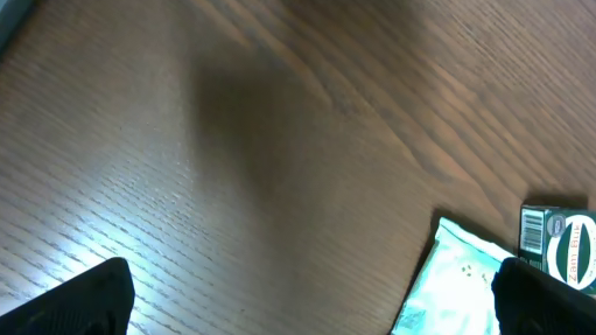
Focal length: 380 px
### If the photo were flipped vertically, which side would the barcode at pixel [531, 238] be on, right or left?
right

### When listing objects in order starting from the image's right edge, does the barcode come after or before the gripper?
before

